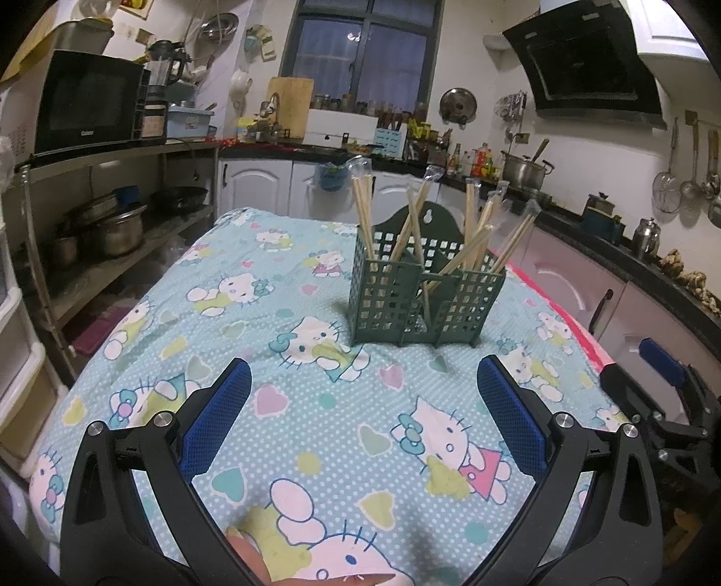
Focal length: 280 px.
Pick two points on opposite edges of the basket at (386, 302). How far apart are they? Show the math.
Physical size ≈ 17.5 cm
Edge pixels: (425, 343), (429, 202)
Apparent size = √((429 - 425)² + (343 - 202)²) = 141 px
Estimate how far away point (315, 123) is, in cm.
171.1
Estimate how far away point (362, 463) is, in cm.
18.4
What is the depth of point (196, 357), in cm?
24.5
